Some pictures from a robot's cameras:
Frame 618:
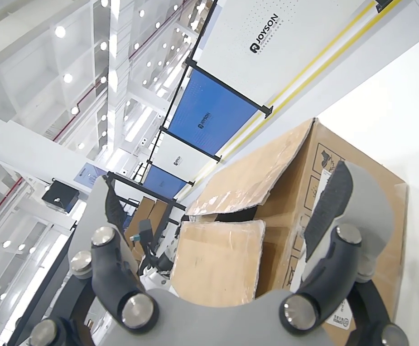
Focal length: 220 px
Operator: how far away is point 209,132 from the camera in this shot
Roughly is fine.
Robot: 11 feet
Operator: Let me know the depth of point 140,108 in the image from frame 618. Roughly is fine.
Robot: 22 feet
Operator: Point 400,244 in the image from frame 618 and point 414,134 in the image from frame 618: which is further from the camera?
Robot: point 414,134 in the image from frame 618
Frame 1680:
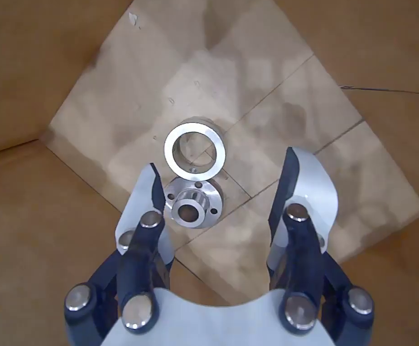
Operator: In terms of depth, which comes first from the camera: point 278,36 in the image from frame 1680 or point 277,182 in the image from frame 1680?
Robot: point 278,36 in the image from frame 1680
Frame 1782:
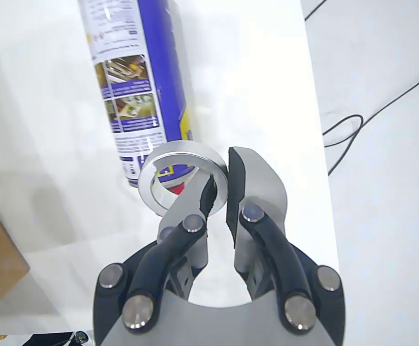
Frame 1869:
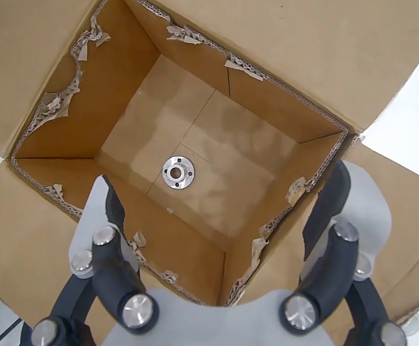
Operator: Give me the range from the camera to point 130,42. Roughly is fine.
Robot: 1 foot
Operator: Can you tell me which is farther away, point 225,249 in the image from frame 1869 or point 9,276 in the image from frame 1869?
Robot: point 225,249 in the image from frame 1869
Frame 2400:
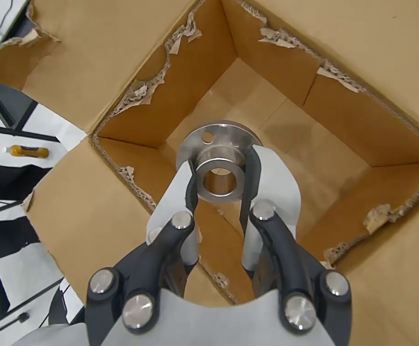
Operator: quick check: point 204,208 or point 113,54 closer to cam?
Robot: point 113,54
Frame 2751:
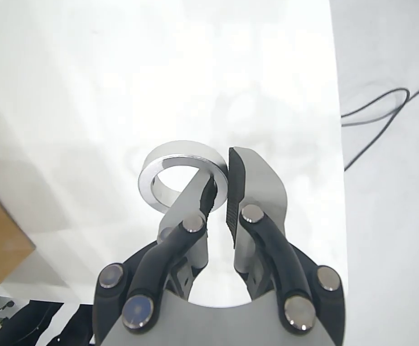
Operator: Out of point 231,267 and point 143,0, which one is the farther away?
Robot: point 231,267
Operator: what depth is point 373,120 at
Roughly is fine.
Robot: 2 feet
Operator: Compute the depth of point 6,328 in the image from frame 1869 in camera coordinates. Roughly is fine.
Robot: 4 feet
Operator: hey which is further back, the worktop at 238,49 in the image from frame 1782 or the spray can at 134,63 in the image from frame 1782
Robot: the worktop
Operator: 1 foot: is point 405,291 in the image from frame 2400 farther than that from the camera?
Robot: no
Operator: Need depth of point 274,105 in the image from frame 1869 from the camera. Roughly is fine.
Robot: 1 foot
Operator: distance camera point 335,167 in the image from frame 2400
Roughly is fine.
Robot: 1 foot
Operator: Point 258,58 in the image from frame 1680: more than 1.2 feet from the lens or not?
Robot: no
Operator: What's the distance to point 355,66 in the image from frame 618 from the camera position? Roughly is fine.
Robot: 5 feet
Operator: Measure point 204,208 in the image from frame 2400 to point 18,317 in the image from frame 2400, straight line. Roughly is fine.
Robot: 5 feet
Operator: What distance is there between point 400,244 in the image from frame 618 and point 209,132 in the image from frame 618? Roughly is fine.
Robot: 10 feet
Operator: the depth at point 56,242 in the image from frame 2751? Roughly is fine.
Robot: 1 foot
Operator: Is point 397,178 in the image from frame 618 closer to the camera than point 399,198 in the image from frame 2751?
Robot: yes
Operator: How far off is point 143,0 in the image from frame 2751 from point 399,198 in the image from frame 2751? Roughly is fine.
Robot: 3 feet
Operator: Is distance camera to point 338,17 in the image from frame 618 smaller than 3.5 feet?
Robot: no
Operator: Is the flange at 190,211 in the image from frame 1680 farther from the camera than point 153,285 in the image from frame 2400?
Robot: yes
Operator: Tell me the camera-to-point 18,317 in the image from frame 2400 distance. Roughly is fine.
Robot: 4 feet
